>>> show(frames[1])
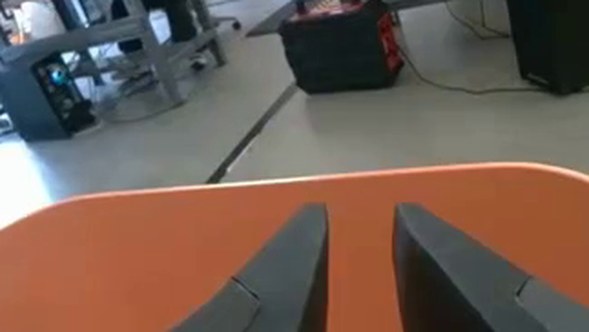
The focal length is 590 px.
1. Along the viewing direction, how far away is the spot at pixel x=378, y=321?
0.23 m
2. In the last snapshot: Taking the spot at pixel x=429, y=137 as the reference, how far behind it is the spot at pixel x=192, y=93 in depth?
1.18 m
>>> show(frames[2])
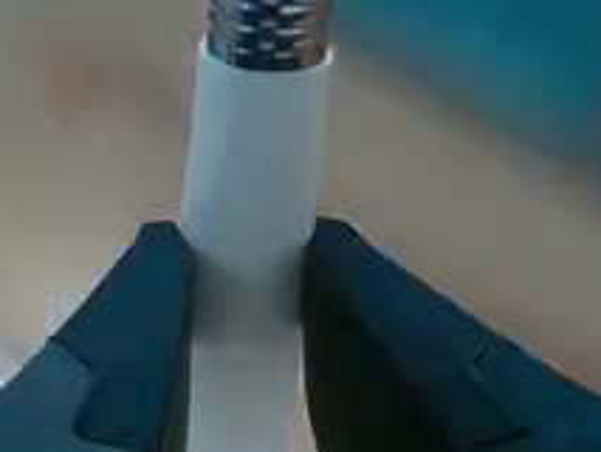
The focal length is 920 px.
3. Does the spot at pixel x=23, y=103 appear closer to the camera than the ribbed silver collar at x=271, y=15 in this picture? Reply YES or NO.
NO
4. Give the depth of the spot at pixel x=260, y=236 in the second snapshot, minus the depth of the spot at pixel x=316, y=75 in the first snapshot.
-2.64 m
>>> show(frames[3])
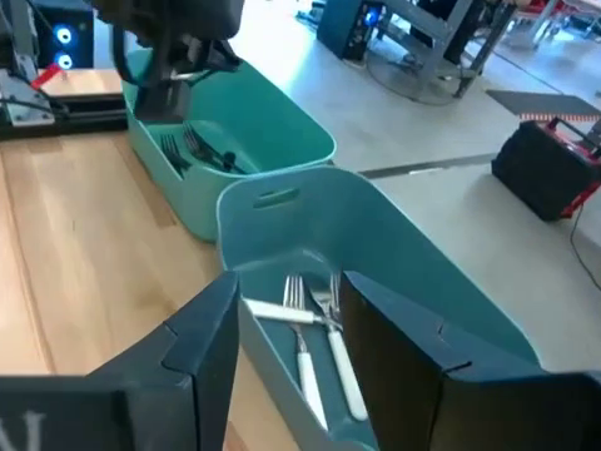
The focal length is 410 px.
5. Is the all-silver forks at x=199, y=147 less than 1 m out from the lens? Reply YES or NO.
YES
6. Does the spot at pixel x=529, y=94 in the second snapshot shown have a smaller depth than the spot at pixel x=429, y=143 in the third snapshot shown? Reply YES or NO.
YES
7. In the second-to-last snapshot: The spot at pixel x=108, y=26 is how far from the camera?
0.37 m
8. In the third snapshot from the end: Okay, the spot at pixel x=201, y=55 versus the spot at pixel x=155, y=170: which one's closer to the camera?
The spot at pixel x=155, y=170
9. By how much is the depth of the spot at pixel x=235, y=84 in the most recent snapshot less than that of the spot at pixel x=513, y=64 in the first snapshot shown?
1.86 m
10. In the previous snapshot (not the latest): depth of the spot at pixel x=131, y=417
0.06 m
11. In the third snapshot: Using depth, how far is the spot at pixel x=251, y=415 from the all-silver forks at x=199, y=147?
0.38 m
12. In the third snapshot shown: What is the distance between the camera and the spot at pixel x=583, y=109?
4.06 m
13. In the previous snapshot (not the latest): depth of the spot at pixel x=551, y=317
0.26 m
